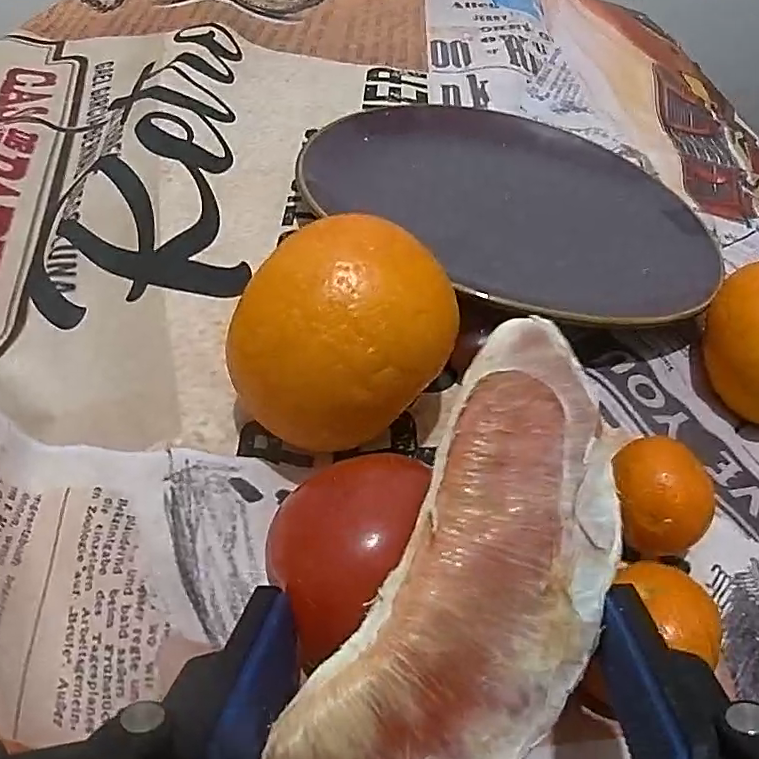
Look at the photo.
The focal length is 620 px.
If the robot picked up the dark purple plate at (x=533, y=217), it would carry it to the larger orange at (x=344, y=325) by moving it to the left in the frame.
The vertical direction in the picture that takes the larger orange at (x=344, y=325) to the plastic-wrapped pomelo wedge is down.
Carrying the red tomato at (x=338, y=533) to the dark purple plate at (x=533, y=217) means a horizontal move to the right in the frame.
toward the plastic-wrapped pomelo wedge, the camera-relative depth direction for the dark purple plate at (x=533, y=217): closer
